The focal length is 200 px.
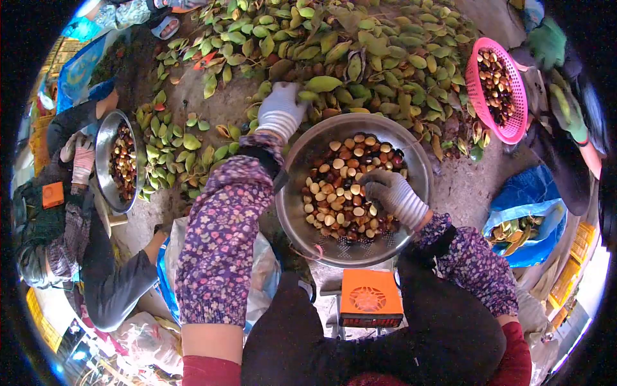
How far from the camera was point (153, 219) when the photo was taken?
21.96 inches

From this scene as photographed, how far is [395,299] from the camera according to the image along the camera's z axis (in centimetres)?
24.0

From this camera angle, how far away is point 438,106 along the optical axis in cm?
40.0

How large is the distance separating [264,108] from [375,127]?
0.240 metres

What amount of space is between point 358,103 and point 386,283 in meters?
0.370

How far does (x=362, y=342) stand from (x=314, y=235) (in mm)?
310

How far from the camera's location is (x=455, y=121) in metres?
0.413

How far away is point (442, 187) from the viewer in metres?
0.491

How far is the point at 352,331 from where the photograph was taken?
0.700 metres

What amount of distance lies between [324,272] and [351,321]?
1.270 feet

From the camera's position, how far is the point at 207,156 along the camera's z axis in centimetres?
46.0

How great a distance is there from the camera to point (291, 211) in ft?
1.580

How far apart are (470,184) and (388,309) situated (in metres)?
0.522

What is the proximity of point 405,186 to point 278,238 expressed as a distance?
0.354 metres

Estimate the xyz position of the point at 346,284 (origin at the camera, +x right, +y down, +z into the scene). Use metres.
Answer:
(0.049, 0.124, 0.279)

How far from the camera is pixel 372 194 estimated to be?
1.125 ft

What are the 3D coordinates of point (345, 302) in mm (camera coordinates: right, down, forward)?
(44, 135, 243)

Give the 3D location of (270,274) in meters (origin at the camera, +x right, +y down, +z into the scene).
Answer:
(-0.112, 0.185, 0.478)
